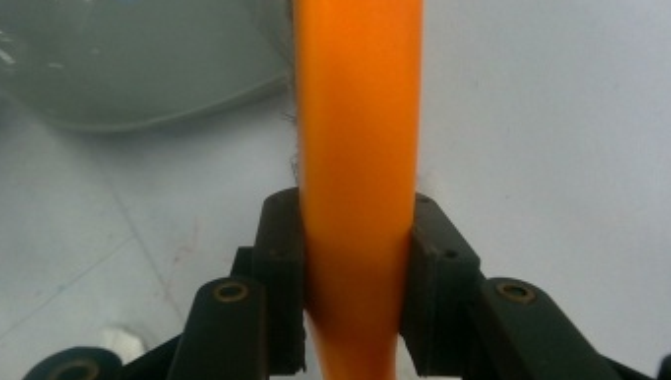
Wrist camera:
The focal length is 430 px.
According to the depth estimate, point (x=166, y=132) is 19 cm from the camera.
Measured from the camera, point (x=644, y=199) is 15 cm away.
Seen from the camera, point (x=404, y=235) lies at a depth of 9 cm.
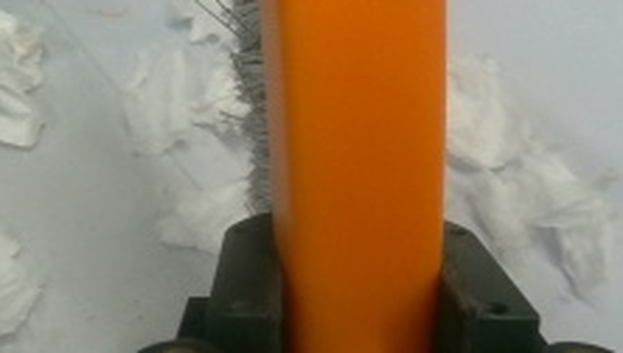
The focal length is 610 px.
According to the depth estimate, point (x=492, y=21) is 29 cm from the camera.
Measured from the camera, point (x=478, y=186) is 24 cm away.
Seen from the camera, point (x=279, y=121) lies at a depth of 8 cm.
